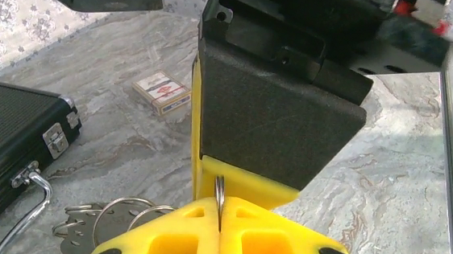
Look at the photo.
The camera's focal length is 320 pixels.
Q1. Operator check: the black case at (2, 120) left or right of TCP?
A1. left

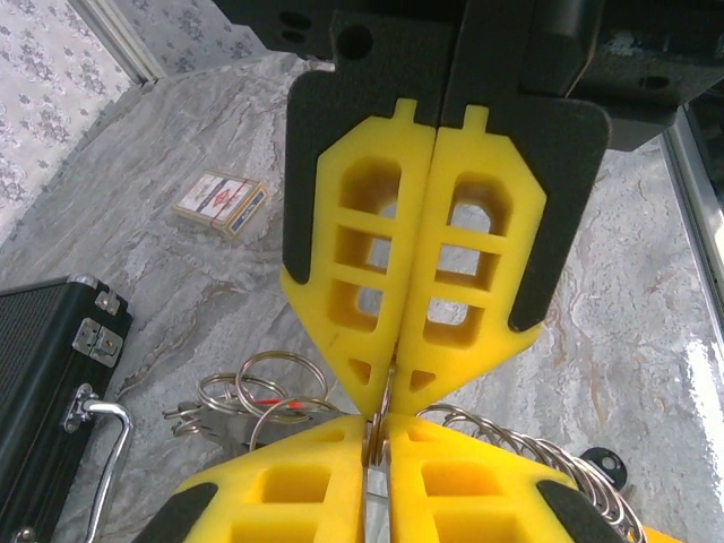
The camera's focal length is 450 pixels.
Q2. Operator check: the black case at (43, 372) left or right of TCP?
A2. left

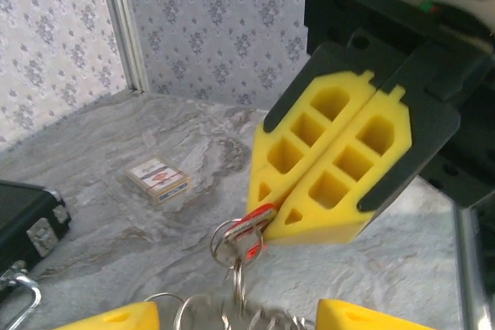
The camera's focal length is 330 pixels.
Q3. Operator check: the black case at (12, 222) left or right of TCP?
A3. left

